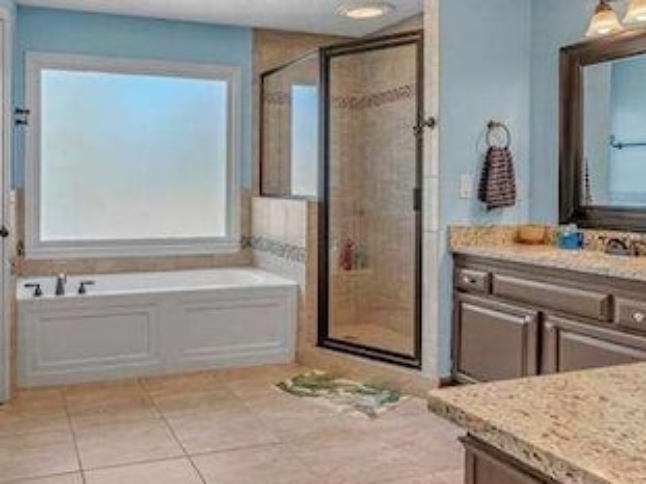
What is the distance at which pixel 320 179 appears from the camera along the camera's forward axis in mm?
4043

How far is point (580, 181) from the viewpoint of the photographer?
3.39m

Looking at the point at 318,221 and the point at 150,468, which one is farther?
the point at 318,221

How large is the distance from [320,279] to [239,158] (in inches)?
47.5

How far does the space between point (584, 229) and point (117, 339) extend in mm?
2598

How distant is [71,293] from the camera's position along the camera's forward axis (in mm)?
3506

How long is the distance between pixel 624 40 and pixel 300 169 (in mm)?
2055

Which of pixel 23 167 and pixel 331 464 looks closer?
pixel 331 464

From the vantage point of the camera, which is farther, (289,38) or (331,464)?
(289,38)

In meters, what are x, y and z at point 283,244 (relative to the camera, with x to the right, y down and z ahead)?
(-0.29, 0.01, 4.28)

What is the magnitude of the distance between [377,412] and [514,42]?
2151 mm

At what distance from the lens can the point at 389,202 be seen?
13.2 ft

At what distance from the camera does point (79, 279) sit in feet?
13.0

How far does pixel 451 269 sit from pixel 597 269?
2.77 ft

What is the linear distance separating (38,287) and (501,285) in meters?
2.64

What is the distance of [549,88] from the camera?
3.52 m

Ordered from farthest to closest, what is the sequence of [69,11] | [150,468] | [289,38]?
[289,38] > [69,11] > [150,468]

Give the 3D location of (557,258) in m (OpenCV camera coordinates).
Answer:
(1.00, 0.06, 2.89)

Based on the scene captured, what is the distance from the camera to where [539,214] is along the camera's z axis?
3.61 meters

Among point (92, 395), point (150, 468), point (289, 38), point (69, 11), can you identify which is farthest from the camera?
point (289, 38)

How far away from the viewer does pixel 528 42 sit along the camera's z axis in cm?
359

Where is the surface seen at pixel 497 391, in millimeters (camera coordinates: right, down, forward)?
(261, 229, 1031)

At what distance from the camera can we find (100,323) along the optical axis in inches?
135
